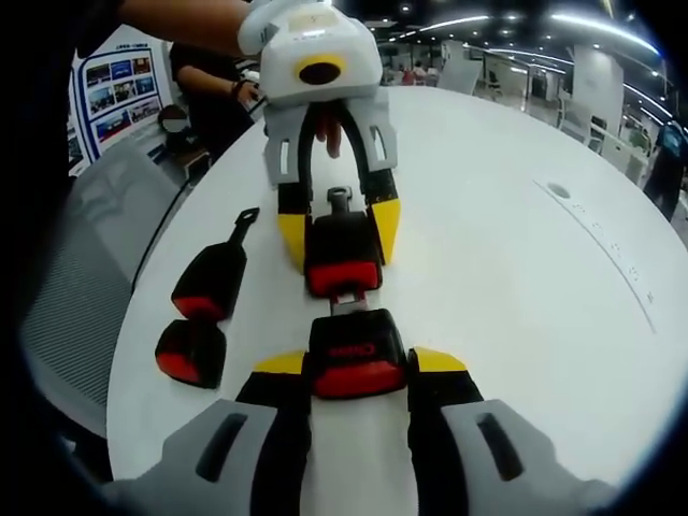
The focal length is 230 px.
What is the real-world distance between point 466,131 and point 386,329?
49.4 cm

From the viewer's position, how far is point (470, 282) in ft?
0.511

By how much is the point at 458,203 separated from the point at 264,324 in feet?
0.726

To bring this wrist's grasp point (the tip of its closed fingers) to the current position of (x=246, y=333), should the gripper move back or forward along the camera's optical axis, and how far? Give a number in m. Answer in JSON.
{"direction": "forward", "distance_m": 0.025}

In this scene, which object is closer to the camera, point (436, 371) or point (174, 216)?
point (436, 371)

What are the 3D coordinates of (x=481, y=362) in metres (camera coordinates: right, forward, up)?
(0.080, 0.112, -0.067)

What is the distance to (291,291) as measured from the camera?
0.174 m

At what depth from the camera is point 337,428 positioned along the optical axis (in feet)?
0.328

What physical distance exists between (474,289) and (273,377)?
14.4 centimetres

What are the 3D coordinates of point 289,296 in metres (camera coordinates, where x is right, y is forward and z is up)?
(-0.049, 0.171, -0.033)

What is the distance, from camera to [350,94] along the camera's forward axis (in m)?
0.128

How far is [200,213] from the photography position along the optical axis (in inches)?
12.05

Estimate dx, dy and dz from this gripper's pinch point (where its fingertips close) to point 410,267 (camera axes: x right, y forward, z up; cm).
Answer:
(4.2, 5.0, 5.2)

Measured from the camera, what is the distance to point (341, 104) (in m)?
0.143

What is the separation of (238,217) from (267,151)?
0.138m

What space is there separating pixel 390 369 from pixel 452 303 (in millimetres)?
72

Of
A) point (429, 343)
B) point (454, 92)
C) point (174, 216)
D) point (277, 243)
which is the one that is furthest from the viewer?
point (454, 92)

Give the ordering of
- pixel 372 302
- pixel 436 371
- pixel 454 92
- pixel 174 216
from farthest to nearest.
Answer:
1. pixel 454 92
2. pixel 174 216
3. pixel 372 302
4. pixel 436 371

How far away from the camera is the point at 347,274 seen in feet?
0.488

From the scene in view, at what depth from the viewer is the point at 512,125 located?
48.2 centimetres

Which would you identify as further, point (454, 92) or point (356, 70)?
point (454, 92)

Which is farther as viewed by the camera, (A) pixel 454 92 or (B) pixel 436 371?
(A) pixel 454 92

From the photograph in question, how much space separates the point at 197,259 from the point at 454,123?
60.6 cm

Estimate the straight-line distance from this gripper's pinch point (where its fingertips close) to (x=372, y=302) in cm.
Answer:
4.4

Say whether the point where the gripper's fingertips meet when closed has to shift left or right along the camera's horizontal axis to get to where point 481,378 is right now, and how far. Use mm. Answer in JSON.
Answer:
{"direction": "right", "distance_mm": 74}

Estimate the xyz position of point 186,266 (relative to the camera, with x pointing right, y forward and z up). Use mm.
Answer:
(-196, 217, -14)

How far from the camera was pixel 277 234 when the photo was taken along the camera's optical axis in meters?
0.228
